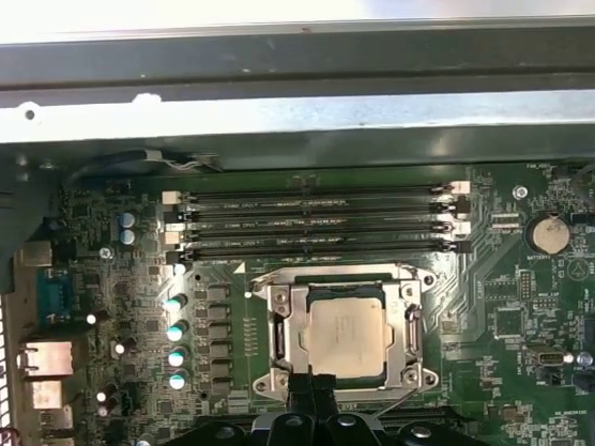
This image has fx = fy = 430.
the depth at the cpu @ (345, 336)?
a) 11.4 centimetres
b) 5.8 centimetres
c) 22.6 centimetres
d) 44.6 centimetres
c
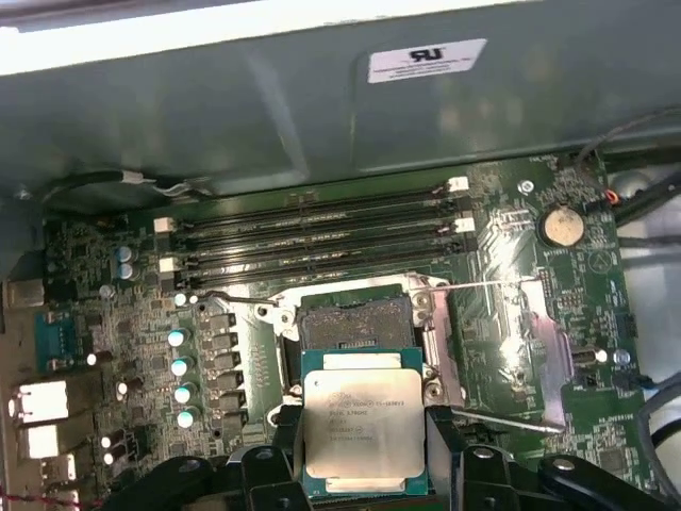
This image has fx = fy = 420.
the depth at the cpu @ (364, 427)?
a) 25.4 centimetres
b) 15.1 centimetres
b
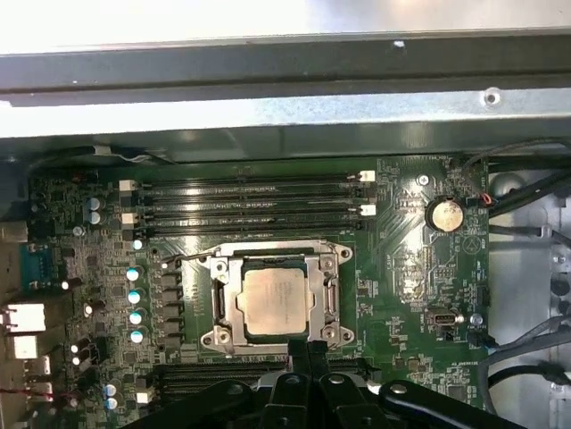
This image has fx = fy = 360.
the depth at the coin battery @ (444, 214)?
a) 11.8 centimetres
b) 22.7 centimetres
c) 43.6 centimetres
b
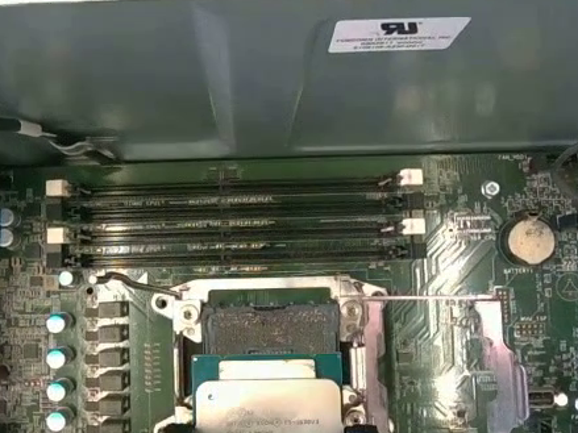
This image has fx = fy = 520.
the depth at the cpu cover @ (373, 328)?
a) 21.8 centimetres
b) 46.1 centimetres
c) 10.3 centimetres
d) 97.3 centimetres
a
